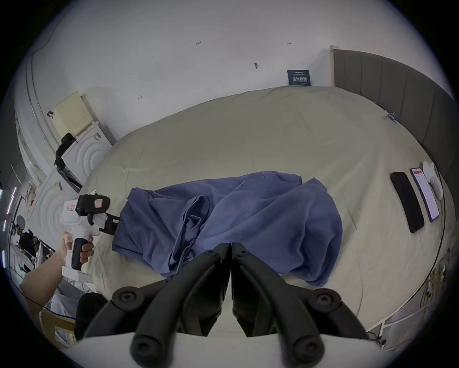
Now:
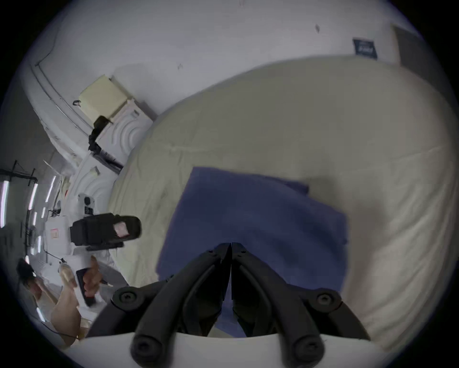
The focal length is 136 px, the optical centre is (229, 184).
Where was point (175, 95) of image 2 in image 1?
[133, 124]
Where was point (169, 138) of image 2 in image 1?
[122, 162]
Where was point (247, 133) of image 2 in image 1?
[167, 159]
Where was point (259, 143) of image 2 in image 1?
[171, 165]
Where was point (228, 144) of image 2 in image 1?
[156, 166]
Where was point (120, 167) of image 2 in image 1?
[80, 187]
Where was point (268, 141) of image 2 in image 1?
[175, 163]
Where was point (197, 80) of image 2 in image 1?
[152, 113]
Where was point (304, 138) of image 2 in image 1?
[194, 160]
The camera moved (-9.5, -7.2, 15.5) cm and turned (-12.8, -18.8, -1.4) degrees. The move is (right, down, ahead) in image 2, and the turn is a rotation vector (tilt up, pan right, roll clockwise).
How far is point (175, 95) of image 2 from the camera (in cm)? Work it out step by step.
Match in image 1: (133, 124)
Lens distortion: too large to triangulate
Depth ≈ 101.2 cm
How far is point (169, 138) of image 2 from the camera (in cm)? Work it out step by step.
Match in image 1: (122, 162)
Lens distortion: too large to triangulate
Depth ≈ 49.7 cm
